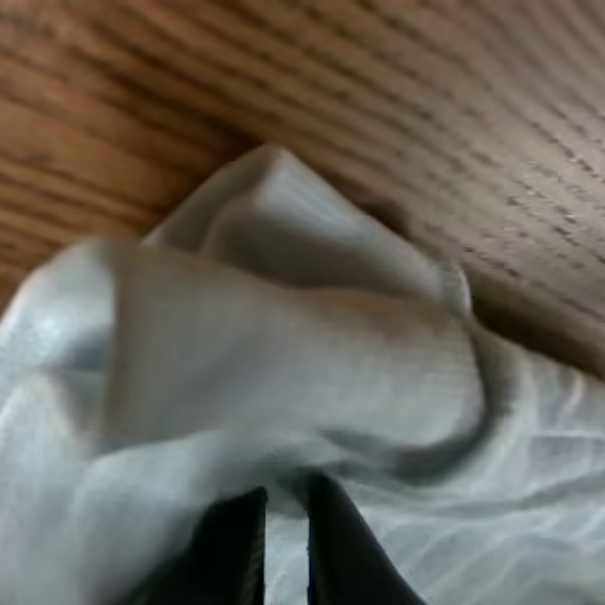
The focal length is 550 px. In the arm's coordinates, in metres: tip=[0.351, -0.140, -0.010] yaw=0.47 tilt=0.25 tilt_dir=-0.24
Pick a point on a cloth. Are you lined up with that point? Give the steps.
Cloth: pixel (239, 352)
Spot straight below the gripper: (284, 497)
Gap right in the image ≈ -0.006 m
Gap up in the image ≈ 0.039 m
Image right, in the arm's axes = (cos(yaw), sin(yaw)) = (cos(0.47), sin(0.47)) = (0.892, 0.453)
Image up, in the arm's axes = (-sin(yaw), cos(yaw)) = (-0.453, 0.892)
Move = gap right * image right + gap up * image up = -0.006 * (0.892, 0.453) + 0.039 * (-0.453, 0.892) = (-0.023, 0.032) m
New position = tip + move = (0.351, -0.140) + (-0.023, 0.032) = (0.328, -0.108) m
Distance to move = sqrt((-0.023)^2 + 0.032^2) = 0.039 m
Lined up (within 0.02 m)? 0.039 >= 0.02, so no
